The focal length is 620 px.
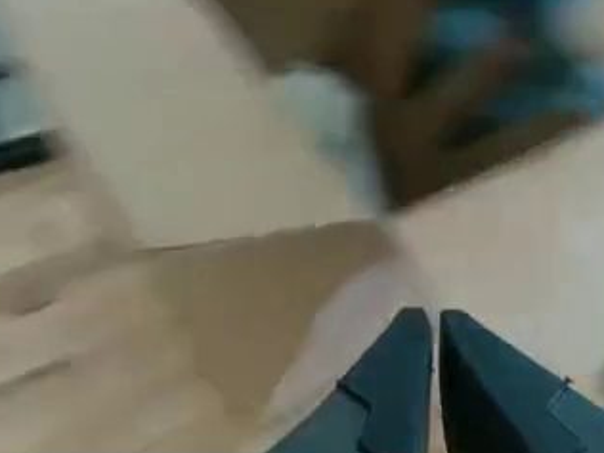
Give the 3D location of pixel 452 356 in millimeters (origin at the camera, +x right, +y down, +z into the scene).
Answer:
(22, 19, 87)

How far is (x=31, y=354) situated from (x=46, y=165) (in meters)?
0.19

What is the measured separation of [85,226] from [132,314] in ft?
0.32

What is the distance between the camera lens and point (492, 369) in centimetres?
7.7

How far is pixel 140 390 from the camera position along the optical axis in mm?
491

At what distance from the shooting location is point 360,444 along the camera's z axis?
61 millimetres

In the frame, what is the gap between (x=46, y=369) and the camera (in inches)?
19.03

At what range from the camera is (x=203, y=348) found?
1.696 ft

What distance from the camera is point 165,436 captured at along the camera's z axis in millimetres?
473

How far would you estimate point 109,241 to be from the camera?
566 mm

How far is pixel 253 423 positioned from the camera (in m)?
0.50

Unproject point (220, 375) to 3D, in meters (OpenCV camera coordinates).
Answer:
(-0.063, 0.120, 0.507)

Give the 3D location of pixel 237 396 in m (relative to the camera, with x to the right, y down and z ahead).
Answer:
(-0.049, 0.136, 0.502)

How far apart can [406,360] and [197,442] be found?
0.43 metres

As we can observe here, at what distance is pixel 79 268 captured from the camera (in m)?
0.54
